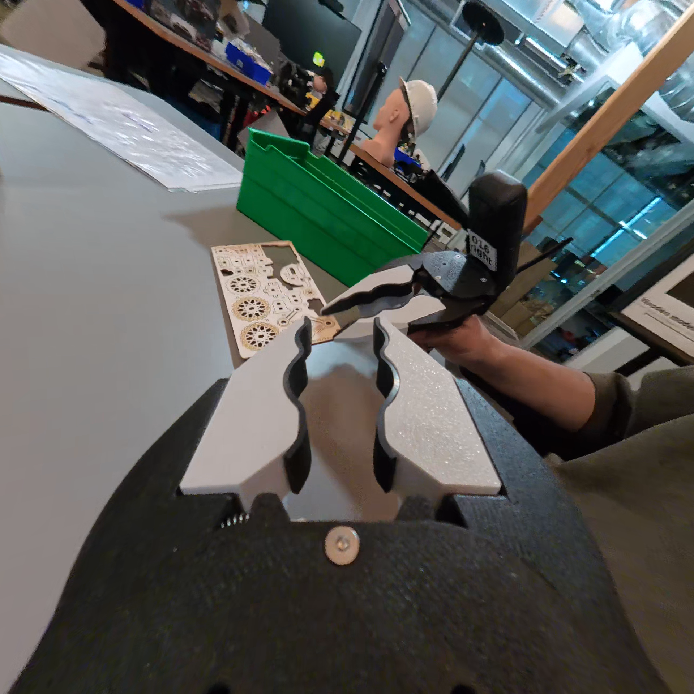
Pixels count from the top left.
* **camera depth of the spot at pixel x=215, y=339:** 23.6 centimetres.
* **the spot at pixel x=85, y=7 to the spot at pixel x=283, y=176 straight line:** 250.4 centimetres.
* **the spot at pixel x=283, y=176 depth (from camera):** 38.1 centimetres.
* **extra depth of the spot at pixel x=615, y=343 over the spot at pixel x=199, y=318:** 216.3 centimetres.
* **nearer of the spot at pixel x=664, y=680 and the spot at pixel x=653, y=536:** The spot at pixel x=664, y=680.
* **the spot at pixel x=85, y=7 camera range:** 162.8 centimetres.
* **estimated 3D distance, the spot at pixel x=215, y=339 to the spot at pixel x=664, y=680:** 32.6 centimetres.
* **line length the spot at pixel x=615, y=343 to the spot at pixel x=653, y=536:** 300.7 centimetres.
